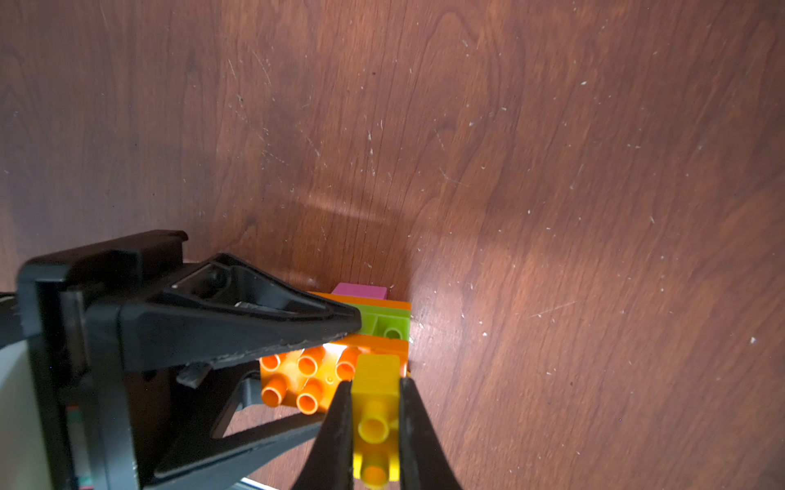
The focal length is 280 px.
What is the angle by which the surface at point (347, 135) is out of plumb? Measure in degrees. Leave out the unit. 90
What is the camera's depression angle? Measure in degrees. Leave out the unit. 76
